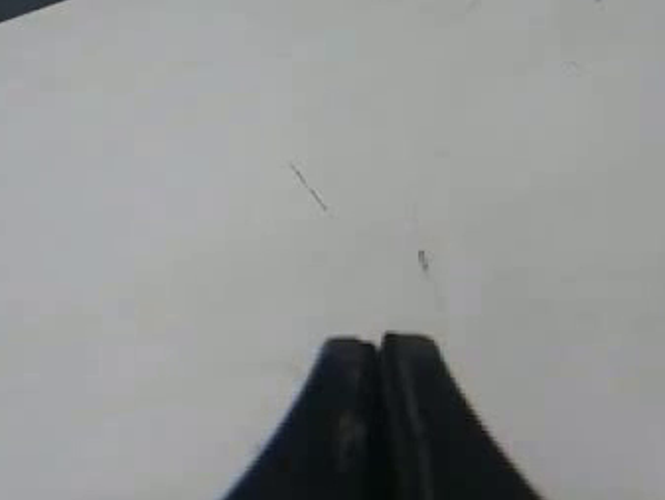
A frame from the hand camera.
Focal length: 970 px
The camera is separated from the spot at 287,408 by 334 mm.
Looking through the camera, the spot at 594,406 is about 296 mm away.
Of the spot at 640,425 and the spot at 30,236, the one sitting further away is the spot at 30,236.
From where the picture was taken, the spot at 220,261 is about 364 mm away.
Along the camera's viewing axis, the spot at 360,293 is 338 mm out.
